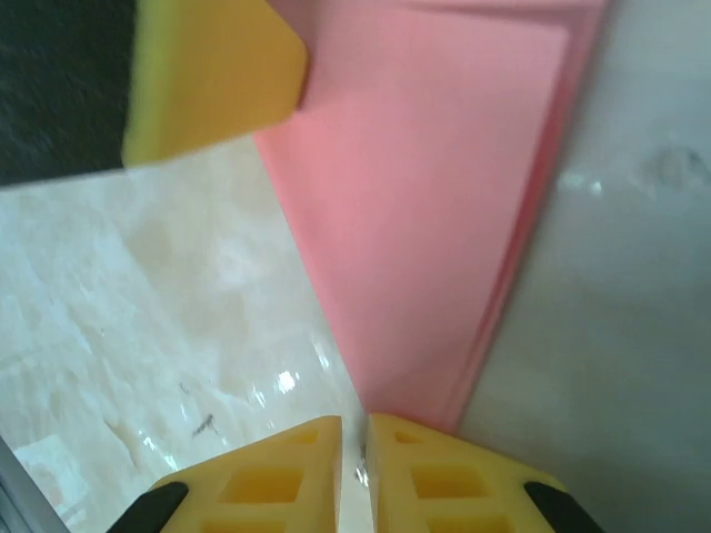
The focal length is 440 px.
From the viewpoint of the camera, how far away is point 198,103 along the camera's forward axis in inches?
2.54

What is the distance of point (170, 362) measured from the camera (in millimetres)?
135

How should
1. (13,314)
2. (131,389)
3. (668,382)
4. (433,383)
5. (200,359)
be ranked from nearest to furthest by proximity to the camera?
(668,382) → (433,383) → (200,359) → (131,389) → (13,314)

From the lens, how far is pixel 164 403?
140mm

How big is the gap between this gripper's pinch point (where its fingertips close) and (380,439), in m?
0.017

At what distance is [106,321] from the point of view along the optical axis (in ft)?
0.511

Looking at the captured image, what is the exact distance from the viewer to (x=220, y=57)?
0.064 meters

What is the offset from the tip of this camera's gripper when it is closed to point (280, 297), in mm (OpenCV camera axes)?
(-18, -29, 9)

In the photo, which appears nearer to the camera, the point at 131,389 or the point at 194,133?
the point at 194,133

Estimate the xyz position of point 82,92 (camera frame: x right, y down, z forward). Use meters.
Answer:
(-0.033, -0.021, 0.052)

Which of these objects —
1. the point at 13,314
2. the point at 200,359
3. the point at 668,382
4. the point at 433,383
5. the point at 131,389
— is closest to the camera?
the point at 668,382

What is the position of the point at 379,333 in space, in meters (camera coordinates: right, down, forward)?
(0.005, 0.013, 0.088)

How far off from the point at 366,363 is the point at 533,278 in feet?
0.126

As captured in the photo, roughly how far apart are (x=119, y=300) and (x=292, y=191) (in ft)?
0.291

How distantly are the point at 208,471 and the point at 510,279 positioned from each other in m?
0.057

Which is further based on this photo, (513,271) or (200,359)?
(200,359)

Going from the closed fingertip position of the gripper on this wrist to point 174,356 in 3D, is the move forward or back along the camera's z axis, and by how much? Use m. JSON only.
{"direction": "forward", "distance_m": 0.039}

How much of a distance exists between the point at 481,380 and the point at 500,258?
0.87 inches

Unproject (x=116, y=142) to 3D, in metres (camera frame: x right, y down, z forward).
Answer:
(-0.032, -0.017, 0.057)

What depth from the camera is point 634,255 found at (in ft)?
0.200

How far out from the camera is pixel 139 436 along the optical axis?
15.4 centimetres

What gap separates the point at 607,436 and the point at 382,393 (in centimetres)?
4.0

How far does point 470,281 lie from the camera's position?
0.075 meters

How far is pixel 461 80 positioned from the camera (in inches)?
2.80

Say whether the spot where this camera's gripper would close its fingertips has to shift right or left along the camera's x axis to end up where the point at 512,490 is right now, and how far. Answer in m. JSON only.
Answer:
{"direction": "right", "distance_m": 0.021}

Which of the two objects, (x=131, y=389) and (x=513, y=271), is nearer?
(x=513, y=271)

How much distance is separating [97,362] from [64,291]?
0.033 meters
